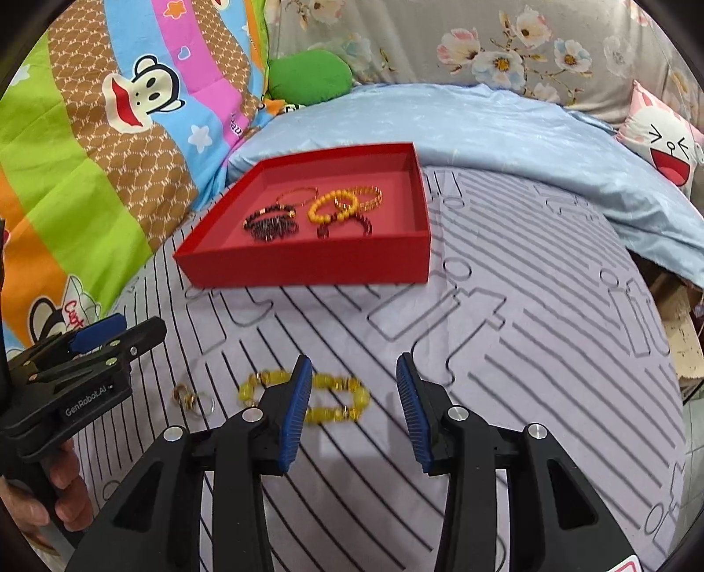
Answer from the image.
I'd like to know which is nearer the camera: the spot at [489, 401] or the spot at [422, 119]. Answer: the spot at [489, 401]
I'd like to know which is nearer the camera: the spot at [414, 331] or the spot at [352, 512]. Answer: the spot at [352, 512]
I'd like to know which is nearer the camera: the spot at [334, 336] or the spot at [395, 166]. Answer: the spot at [334, 336]
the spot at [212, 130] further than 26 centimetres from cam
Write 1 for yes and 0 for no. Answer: 1
